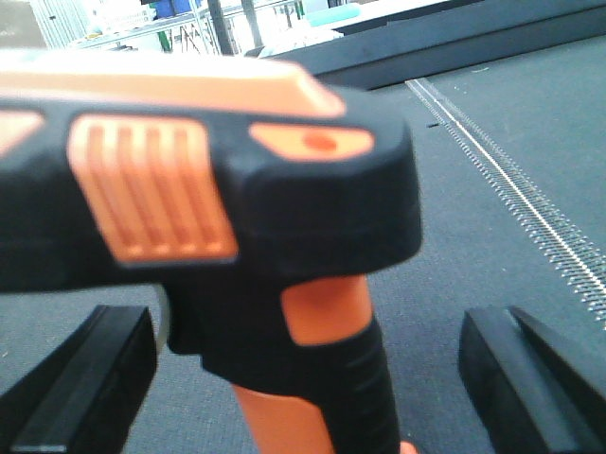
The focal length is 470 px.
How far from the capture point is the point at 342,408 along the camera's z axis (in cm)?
11.4

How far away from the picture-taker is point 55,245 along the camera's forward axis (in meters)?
0.07

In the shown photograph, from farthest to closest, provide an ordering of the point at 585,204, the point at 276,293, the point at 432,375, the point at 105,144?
1. the point at 585,204
2. the point at 432,375
3. the point at 276,293
4. the point at 105,144

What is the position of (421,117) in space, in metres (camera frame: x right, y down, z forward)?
(0.135, -0.109, 0.529)

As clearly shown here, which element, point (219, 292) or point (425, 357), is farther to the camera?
point (425, 357)

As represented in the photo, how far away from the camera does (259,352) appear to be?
4.23 inches

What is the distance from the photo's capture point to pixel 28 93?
0.07m

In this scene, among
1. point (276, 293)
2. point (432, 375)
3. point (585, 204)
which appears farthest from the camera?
point (585, 204)

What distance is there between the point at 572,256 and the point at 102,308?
0.26m

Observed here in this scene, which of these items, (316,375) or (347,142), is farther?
(316,375)

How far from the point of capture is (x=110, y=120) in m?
0.07

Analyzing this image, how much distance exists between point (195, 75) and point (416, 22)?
0.65 m

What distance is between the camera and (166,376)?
25.2cm

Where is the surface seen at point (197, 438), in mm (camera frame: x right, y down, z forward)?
(-47, 101, 212)

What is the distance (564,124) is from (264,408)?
0.42 metres

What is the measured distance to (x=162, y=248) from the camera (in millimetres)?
74

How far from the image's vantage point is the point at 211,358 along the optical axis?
4.50 inches

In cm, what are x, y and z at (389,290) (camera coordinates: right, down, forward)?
(5.1, 4.6, 27.5)

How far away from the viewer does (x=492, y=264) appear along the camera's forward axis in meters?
0.28

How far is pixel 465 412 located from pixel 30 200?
0.19m

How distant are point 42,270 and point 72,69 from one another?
0.03 metres

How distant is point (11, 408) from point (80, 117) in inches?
1.91

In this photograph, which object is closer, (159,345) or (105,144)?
(105,144)
